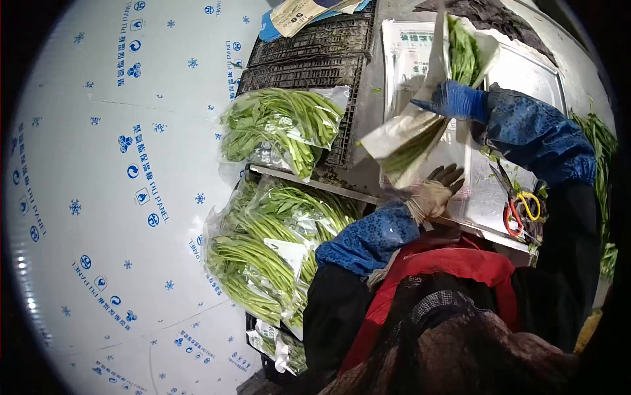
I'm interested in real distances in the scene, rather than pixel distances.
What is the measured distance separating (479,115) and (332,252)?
0.401 meters

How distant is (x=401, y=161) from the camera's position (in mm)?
475

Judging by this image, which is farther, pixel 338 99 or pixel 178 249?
pixel 178 249

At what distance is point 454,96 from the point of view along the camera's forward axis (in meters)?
0.268

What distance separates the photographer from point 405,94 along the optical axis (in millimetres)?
523

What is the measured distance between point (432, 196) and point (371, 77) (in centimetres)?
46.8

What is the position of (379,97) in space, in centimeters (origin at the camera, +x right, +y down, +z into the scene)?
(20.6, -31.9, 56.8)

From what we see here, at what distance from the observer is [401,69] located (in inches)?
20.31

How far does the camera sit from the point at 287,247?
0.709 m

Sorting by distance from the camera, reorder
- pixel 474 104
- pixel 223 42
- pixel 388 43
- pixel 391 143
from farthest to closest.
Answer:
pixel 223 42 > pixel 388 43 > pixel 391 143 > pixel 474 104

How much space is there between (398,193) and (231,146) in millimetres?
614

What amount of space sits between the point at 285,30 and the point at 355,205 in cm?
80.5

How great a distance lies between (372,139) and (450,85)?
0.228 meters

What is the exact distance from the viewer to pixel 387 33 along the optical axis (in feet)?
1.654

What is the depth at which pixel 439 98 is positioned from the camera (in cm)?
29.9

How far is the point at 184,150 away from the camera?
688 millimetres

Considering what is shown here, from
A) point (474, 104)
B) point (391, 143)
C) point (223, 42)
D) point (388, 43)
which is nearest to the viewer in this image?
point (474, 104)

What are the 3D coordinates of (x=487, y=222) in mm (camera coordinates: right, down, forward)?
(495, 71, 420)

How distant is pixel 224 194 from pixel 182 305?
2.002 feet

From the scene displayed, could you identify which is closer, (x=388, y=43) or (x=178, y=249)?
(x=388, y=43)

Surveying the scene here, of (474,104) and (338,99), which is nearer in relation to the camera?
(474,104)

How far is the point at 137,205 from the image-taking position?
1.755ft

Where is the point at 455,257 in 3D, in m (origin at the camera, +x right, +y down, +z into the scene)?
(0.213, 0.091, 0.245)
